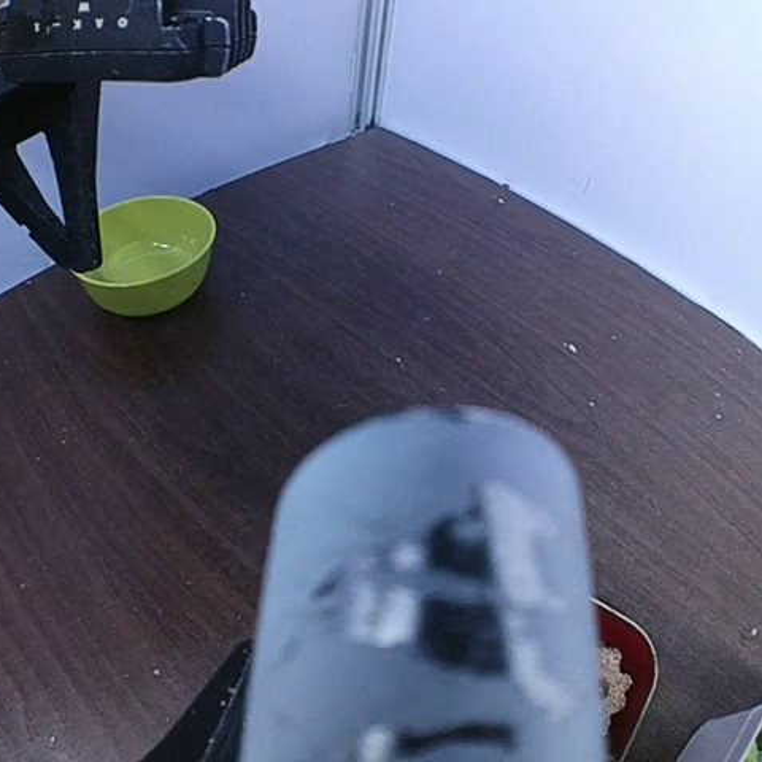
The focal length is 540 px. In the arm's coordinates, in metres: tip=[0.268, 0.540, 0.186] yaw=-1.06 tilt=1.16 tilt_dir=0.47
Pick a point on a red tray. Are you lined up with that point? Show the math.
Red tray: pixel (619, 634)
Going straight down, the gripper lands at: (340, 735)
Gap right in the image ≈ 0.146 m
Gap up in the image ≈ 0.041 m
Image right, in the arm's axes = (cos(yaw), sin(yaw)) = (cos(-1.06), sin(-1.06)) = (0.489, -0.872)
Image up, in the arm's axes = (-sin(yaw), cos(yaw)) = (0.872, 0.489)
Move = gap right * image right + gap up * image up = 0.146 * (0.489, -0.872) + 0.041 * (0.872, 0.489) = (0.107, -0.107) m
Target = tip + move = (0.268, 0.540) + (0.107, -0.107) = (0.375, 0.433) m
Length of the move = sqrt(0.107^2 + (-0.107)^2) = 0.151 m
Lined up (within 0.02 m)? 0.151 >= 0.02, so no
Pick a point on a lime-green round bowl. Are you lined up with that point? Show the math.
Lime-green round bowl: pixel (157, 238)
Going straight down, the gripper lands at: (340, 735)
Gap right in the image ≈ -0.157 m
Gap up in the image ≈ 0.337 m
Image right, in the arm's axes = (cos(yaw), sin(yaw)) = (cos(-1.06), sin(-1.06)) = (0.489, -0.872)
Image up, in the arm's axes = (-sin(yaw), cos(yaw)) = (0.872, 0.489)
Move = gap right * image right + gap up * image up = -0.157 * (0.489, -0.872) + 0.337 * (0.872, 0.489) = (0.217, 0.302) m
Target = tip + move = (0.268, 0.540) + (0.217, 0.302) = (0.485, 0.842) m
Length of the move = sqrt(0.217^2 + 0.302^2) = 0.372 m
Lined up (within 0.02 m)? 0.372 >= 0.02, so no
